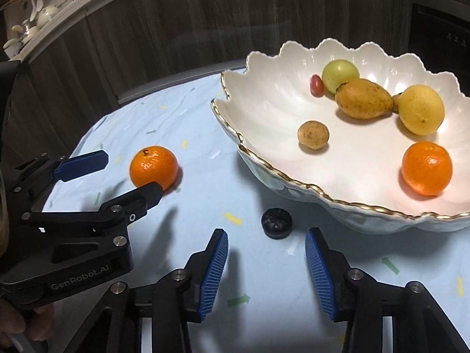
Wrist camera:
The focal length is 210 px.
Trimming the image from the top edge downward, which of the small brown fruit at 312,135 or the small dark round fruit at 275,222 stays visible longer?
the small dark round fruit
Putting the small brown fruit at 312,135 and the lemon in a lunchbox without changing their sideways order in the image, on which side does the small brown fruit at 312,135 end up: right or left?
left
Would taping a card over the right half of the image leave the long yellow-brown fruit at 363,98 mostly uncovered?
no
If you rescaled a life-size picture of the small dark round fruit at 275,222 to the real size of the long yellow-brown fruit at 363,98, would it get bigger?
yes
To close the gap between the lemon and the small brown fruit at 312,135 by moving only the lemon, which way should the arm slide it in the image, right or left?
left
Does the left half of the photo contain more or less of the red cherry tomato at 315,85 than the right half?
less
